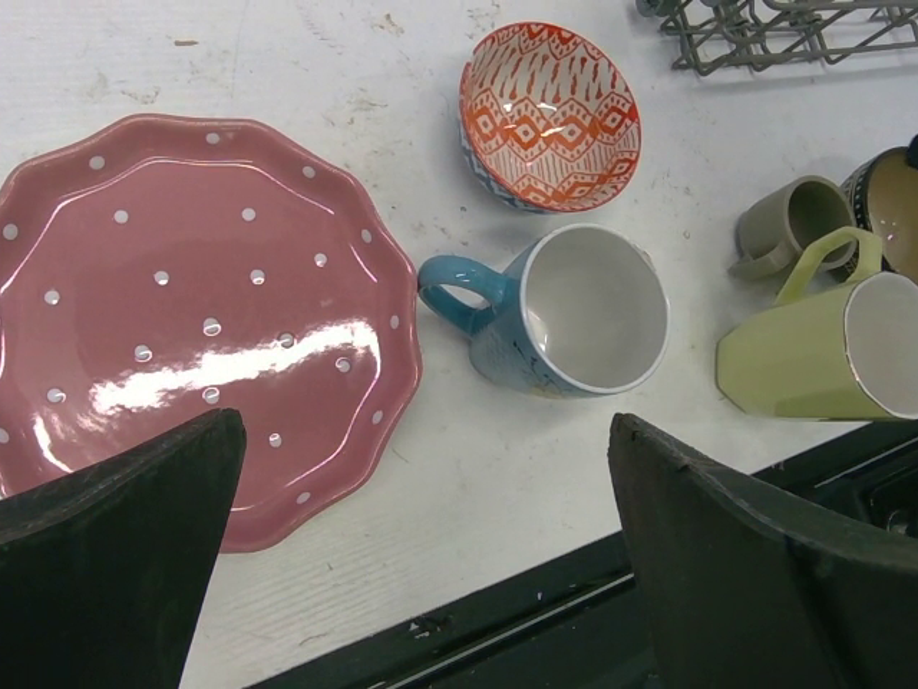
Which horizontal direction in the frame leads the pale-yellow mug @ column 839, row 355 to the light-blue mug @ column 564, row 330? left
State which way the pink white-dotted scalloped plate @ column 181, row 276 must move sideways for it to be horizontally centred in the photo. right
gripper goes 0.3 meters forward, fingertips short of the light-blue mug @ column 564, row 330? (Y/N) N
